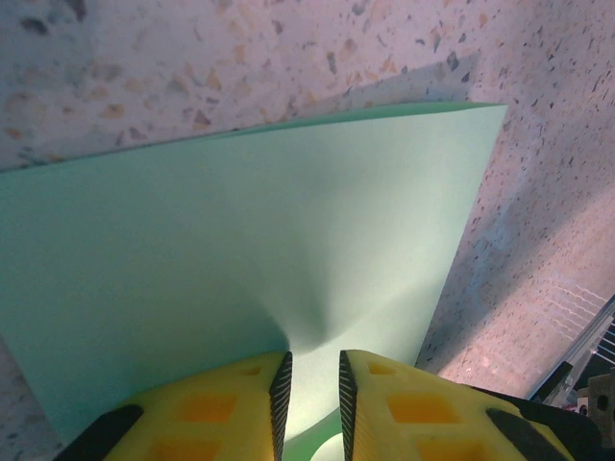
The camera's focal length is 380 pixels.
The distance between the lens and the point at [332, 206] is 7.5 cm.
Looking through the camera, the bench at [193, 57] is about 5.0 cm away.
The distance separating the point at [389, 82] and the bench at [193, 57] is roughly 4.0 cm.
The point at [389, 82] and the point at [537, 79] differ in depth, and the closer of them is the point at [389, 82].
Measured from the camera, the point at [405, 391] is 6.8 cm away.
